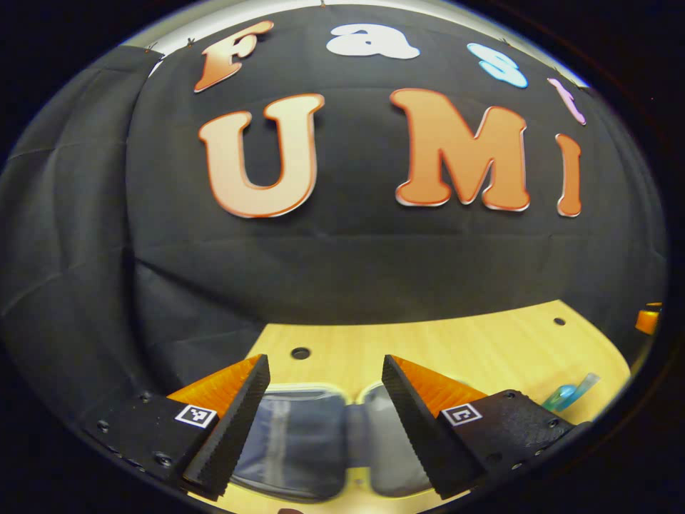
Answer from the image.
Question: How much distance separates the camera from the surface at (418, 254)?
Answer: Around 54.7 centimetres.

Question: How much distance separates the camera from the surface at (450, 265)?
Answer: Around 55.5 centimetres.

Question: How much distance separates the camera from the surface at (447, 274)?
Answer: Around 56.9 centimetres.

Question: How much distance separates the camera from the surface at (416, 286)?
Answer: Around 59.0 centimetres.

